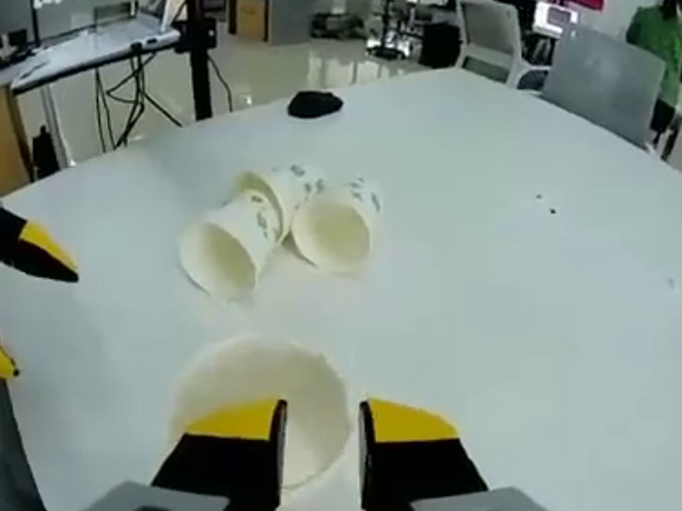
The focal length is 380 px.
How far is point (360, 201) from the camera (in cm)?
32.0
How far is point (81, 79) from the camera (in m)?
3.559
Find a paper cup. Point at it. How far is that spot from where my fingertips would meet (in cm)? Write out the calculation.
Where the fingertips would meet: pixel (352, 368), depth ~ 12.8 cm
Paper cup: pixel (336, 225), depth ~ 32.2 cm
Forward = object depth - fingertip depth = 32.2 - 12.8 = 19.4 cm
Right of the fingertips ~ 0.2 cm
Down from the fingertips ~ -4.4 cm
Straight-line distance = sqrt(forward**2 + right**2 + down**2) = sqrt(19.4**2 + 0.2**2 + (-4.4)**2) = 19.9 cm
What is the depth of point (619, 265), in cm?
36.0
